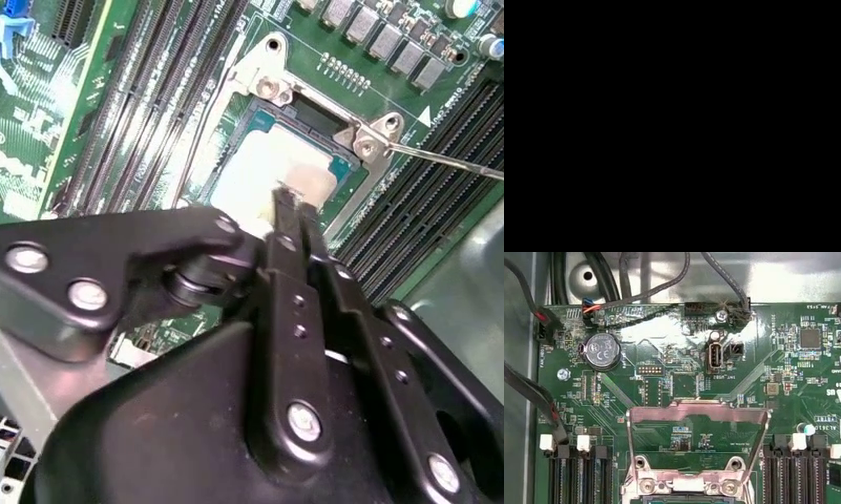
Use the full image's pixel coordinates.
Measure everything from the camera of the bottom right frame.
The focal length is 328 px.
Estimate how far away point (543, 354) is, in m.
0.192
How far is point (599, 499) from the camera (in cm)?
18.7
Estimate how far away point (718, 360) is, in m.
0.187
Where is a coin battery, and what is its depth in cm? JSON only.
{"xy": [602, 351], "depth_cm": 18.7}
